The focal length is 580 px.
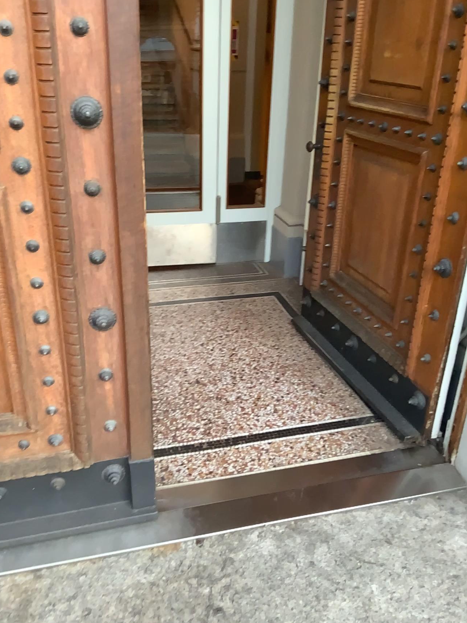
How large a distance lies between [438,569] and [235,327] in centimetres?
179

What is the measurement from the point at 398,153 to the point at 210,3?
188cm

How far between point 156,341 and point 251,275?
1097 millimetres

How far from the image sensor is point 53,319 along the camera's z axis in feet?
5.37

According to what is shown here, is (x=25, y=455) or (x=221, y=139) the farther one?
(x=221, y=139)

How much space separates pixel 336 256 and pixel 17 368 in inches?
69.8

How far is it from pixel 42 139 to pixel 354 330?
5.94ft

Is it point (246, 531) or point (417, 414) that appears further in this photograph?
point (417, 414)

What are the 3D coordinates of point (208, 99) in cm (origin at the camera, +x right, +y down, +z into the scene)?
(-16, -138, 375)

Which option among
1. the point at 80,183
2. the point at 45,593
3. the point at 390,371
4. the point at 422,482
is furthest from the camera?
the point at 390,371

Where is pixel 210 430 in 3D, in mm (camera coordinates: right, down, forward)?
(-97, 511, 2487)

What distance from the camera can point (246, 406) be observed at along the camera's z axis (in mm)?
2664

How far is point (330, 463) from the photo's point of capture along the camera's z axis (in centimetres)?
231

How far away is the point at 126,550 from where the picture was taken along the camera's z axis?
6.19 feet

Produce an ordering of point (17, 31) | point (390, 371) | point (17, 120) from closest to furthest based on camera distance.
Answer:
point (17, 31), point (17, 120), point (390, 371)

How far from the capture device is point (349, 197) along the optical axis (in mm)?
2793

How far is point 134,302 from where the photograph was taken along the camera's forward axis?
1680mm

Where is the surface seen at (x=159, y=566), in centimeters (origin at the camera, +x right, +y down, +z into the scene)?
(-24, 81, 184)

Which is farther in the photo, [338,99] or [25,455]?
[338,99]

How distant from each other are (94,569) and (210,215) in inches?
104

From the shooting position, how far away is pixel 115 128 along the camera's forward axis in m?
1.43

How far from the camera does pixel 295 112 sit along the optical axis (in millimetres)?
3889

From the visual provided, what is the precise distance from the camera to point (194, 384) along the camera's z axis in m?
2.81
